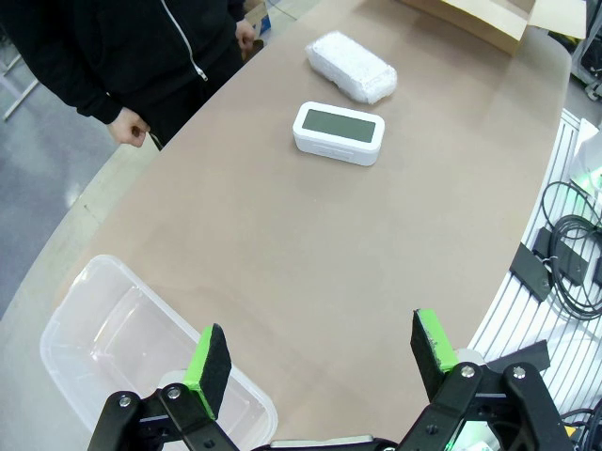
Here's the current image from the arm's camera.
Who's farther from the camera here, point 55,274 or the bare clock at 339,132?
point 55,274
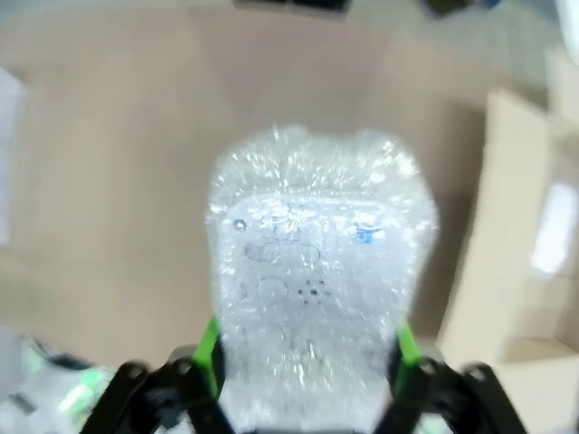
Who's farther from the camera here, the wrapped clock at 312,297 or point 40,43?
point 40,43
